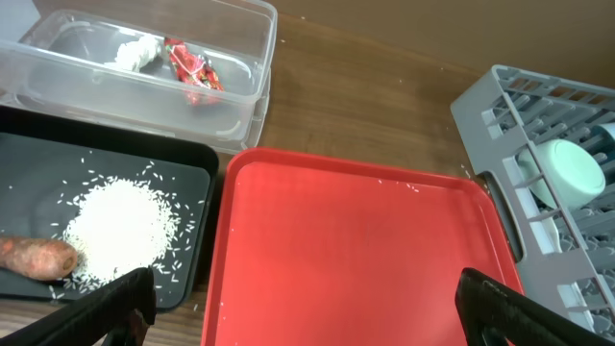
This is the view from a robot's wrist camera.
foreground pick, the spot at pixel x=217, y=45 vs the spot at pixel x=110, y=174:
spot at pixel x=110, y=174
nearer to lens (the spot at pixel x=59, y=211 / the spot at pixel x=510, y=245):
spot at pixel x=59, y=211
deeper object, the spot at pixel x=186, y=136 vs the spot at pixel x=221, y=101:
spot at pixel x=186, y=136
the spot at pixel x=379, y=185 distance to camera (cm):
45.1
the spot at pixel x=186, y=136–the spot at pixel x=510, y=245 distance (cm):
47.9
